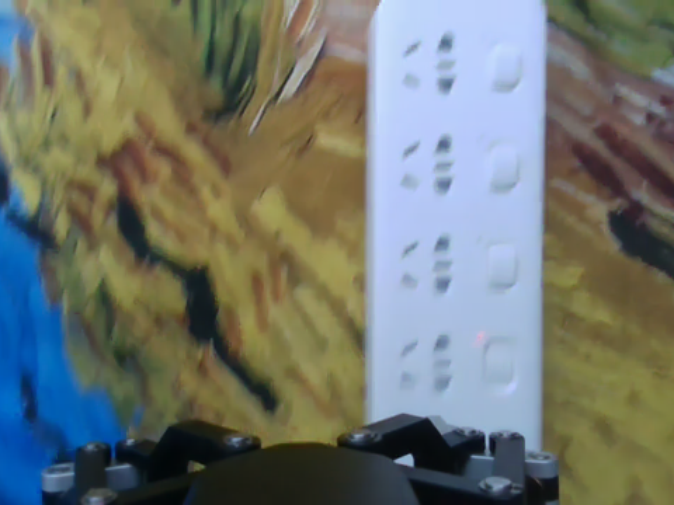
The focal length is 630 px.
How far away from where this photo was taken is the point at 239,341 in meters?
0.31

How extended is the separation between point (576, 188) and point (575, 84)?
0.05 metres

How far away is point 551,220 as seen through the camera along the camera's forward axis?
31.9 centimetres

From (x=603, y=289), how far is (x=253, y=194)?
180mm

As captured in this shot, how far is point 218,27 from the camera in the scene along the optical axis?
11.82 inches

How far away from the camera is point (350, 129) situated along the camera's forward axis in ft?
1.01

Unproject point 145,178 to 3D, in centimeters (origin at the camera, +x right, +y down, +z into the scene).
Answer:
(-9.2, -3.6, 30.2)

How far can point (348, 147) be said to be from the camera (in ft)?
1.01

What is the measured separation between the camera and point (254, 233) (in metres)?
0.31

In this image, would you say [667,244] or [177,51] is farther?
[667,244]

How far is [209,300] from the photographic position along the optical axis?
30.8 centimetres

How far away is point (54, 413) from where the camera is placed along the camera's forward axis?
30.5 centimetres

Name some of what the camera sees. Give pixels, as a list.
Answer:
- strip (458, 211)

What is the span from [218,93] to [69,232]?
0.321 feet

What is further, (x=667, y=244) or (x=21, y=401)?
(x=667, y=244)

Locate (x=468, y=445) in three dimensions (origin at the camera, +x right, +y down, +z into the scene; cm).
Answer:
(3.1, 4.6, 15.3)

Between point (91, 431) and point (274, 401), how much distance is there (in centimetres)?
9.0
